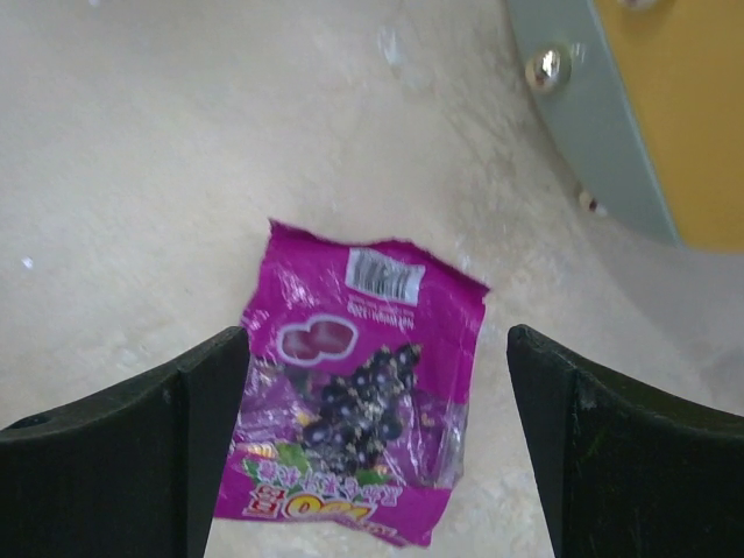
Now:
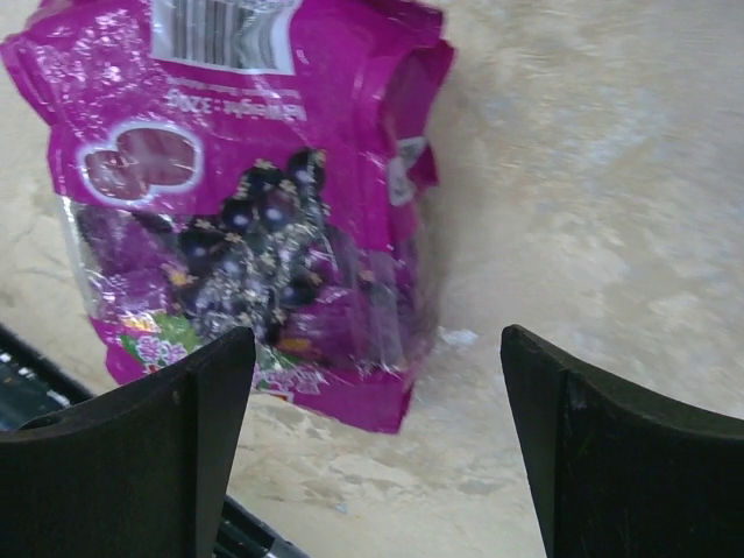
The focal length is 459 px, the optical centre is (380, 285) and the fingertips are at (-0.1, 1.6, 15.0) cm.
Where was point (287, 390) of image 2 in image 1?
[374, 503]
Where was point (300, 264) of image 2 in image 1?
[394, 412]
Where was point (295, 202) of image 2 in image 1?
[394, 373]
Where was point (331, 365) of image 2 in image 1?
[407, 483]
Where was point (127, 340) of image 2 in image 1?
[250, 464]
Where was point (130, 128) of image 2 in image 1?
[322, 320]
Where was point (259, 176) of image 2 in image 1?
[380, 355]
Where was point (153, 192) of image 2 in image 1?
[319, 358]
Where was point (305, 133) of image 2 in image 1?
[410, 334]
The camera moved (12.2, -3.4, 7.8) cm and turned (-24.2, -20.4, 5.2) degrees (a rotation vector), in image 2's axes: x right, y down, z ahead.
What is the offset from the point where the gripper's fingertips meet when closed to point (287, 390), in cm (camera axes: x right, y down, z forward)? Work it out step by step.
In image 1: (374, 503)
Lens distortion: small
Corrected for the turn = (374, 503) rotated by (24.2, 20.4, -5.2) degrees = (549, 292)
Shift in x = 549 - 287 = 262 px
Pixels from centre = 549 - 380 = 169 px
Depth = (focal length · move right - pixels from centre · move ahead) / shift = (459 · 12.2 - 169 · 7.8) / 262 = (5599.8 - 1318.2) / 262 = 4281.6 / 262 = 16.3 cm
Right of the camera = (x - centre x) · depth / focal length = (287 - 380) · 16.3 / 459 = -3.3 cm
Down from the camera = (y - centre y) · depth / focal length = (390 - 285) · 16.3 / 459 = 3.7 cm
Offset = (right, down, depth) - fingertips = (-3.3, 3.7, 16.3) - (-0.1, 1.6, 15.0) = (-3.2, 2.1, 1.3) cm
Between the fingers? no
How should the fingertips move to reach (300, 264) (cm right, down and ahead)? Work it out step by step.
In image 1: (394, 412)
Lens distortion: small
Corrected for the turn = (394, 412) rotated by (24.2, 20.4, -5.2) degrees = (570, 205)
Shift in x = 570 - 300 = 270 px
Pixels from centre = 570 - 380 = 190 px
Depth = (focal length · move right - pixels from centre · move ahead) / shift = (459 · 12.2 - 190 · 7.8) / 270 = (5599.8 - 1482) / 270 = 4117.8 / 270 = 15.3 cm
Right of the camera = (x - centre x) · depth / focal length = (300 - 380) · 15.3 / 459 = -2.7 cm
Down from the camera = (y - centre y) · depth / focal length = (264 - 285) · 15.3 / 459 = -0.7 cm
Offset = (right, down, depth) - fingertips = (-2.7, -0.7, 15.3) - (-0.1, 1.6, 15.0) = (-2.6, -2.3, 0.3) cm
Between the fingers? no
